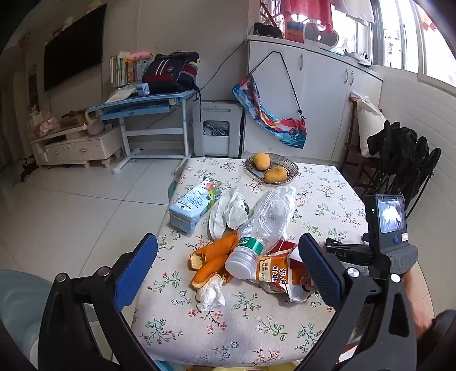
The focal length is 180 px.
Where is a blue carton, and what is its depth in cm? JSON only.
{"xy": [194, 204], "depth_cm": 29.0}
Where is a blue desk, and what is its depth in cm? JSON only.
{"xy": [142, 106], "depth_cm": 94.7}
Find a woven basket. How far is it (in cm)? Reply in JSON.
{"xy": [288, 168], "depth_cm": 47.3}
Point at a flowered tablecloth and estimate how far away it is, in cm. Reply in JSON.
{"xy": [228, 328], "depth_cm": 16.8}
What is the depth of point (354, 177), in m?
1.12
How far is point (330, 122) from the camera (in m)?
1.13
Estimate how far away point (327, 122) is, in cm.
113.8
